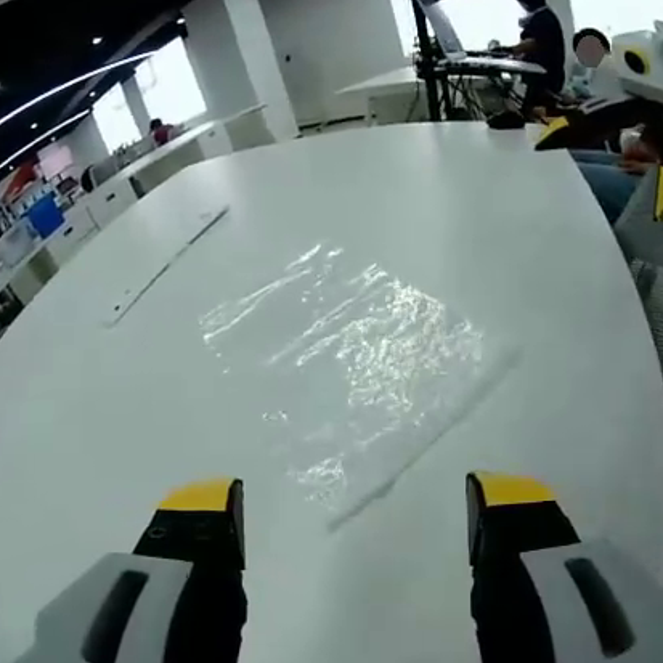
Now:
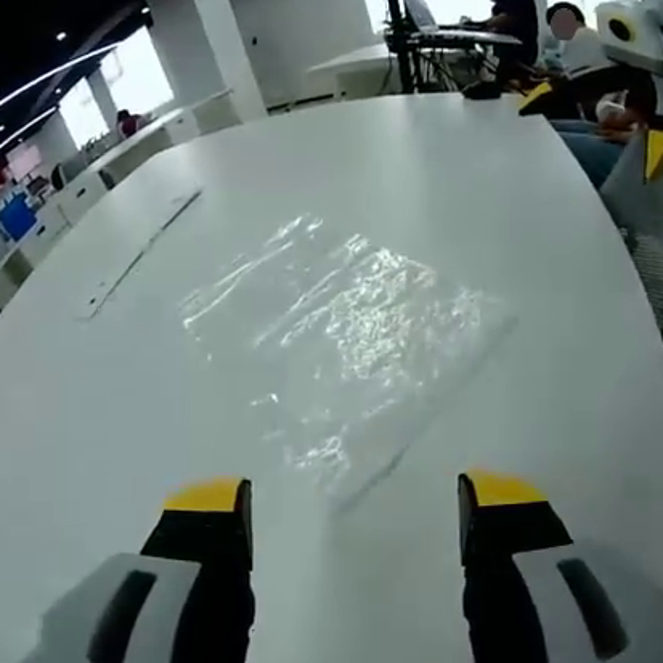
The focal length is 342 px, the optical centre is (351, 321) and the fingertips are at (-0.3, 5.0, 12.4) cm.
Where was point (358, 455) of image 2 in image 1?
[357, 475]
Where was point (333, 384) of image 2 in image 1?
[339, 407]
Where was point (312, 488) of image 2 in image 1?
[310, 504]
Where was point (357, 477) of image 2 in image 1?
[353, 496]
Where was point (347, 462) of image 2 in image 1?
[344, 481]
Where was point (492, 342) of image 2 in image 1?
[496, 375]
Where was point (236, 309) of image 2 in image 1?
[255, 328]
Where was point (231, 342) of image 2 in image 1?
[247, 360]
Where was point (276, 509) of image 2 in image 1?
[275, 519]
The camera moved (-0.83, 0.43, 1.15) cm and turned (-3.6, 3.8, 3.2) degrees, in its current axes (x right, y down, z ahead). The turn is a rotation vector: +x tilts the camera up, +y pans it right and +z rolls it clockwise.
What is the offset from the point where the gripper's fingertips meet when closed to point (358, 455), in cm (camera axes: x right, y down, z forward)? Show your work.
Same point in image 1: (357, 475)
Lens distortion: small
Corrected for the turn = (357, 475) rotated by (3.6, -3.8, -3.2) degrees = (342, 450)
Shift in x = 342 − 358 = -16 px
Pixels from centre = 342 − 351 = -9 px
Depth = (focal length × move right − pixels from centre × move ahead) ÷ shift = (342 × (-0.83) − (-9) × 1.15) ÷ (-16) = (-283.86 − (-10.35)) ÷ (-16) = -273.51 ÷ (-16) = 17.1 cm
Right of the camera ≈ 0.4 cm
Down from the camera ≈ 7.1 cm
From the fingertips = (right, down, depth) − fingertips = (0.4, 7.1, 17.1) − (-0.3, 5.0, 12.4) = (0.7, 2.1, 4.7) cm
Would closing now pinch that exact spot? no
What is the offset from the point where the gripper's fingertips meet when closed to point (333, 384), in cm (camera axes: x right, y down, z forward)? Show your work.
Same point in image 1: (339, 407)
Lens distortion: small
Corrected for the turn = (339, 407) rotated by (3.6, -3.8, -3.2) degrees = (321, 386)
Shift in x = 321 − 333 = -12 px
Pixels from centre = 321 − 351 = -30 px
Depth = (focal length × move right − pixels from centre × move ahead) ÷ shift = (342 × (-0.83) − (-30) × 1.15) ÷ (-12) = (-283.86 − (-34.5)) ÷ (-12) = -249.36 ÷ (-12) = 20.8 cm
Right of the camera = (x − centre x) × depth ÷ focal length = (333 − 351) × 20.8 ÷ 342 = -1.1 cm
Down from the camera = (y − centre y) × depth ÷ focal length = (384 − 321) × 20.8 ÷ 342 = 3.8 cm
From the fingertips = (right, down, depth) − fingertips = (-1.1, 3.8, 20.8) − (-0.3, 5.0, 12.4) = (-0.8, -1.2, 8.4) cm
Would closing now pinch that exact spot? no
